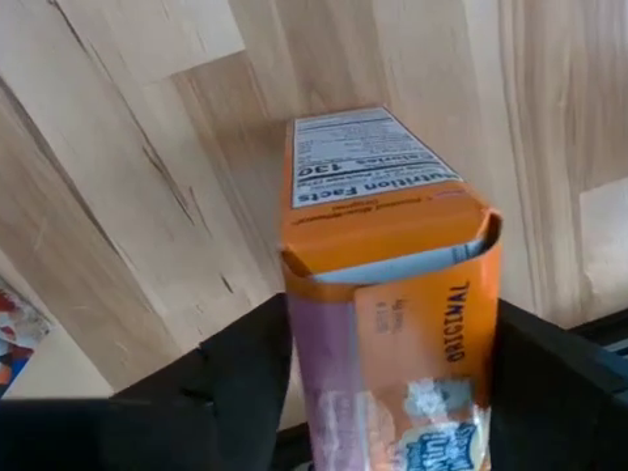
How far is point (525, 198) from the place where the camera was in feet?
0.671

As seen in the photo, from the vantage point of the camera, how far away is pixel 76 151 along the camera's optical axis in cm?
18.0

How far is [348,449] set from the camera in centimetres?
8.8

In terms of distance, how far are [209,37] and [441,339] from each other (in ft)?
0.474

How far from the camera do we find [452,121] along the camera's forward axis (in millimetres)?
185

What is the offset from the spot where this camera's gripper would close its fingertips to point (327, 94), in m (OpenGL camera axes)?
(-0.013, 0.077, -0.069)

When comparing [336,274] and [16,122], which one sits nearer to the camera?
[336,274]

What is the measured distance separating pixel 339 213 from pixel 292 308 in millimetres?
20

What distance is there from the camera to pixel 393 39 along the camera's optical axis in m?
0.169

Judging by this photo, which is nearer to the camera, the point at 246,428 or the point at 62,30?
the point at 246,428

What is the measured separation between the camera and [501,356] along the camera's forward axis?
83 millimetres

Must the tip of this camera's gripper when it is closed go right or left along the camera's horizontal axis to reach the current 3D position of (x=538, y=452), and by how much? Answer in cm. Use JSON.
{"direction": "right", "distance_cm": 2.0}

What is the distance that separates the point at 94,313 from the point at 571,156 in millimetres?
245

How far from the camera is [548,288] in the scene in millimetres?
230

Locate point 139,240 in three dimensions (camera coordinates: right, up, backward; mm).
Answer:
(-79, -2, -200)

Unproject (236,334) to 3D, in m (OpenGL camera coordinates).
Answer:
(-0.014, -0.019, -0.082)

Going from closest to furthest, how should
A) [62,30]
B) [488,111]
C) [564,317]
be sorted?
[62,30] → [488,111] → [564,317]

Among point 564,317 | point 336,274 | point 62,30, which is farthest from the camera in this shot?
point 564,317

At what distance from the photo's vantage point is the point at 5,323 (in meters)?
0.191

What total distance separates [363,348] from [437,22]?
146 millimetres

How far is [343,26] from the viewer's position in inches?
6.55

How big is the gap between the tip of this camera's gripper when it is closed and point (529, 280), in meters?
0.156

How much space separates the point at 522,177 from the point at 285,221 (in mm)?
162

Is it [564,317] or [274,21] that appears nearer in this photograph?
[274,21]

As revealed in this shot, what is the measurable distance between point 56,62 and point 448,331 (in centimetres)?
17.2

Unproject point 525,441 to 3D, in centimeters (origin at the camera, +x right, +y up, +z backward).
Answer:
(4.0, -3.9, -7.6)

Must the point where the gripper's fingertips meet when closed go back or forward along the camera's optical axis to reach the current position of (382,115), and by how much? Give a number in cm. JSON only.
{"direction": "forward", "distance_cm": 4.9}
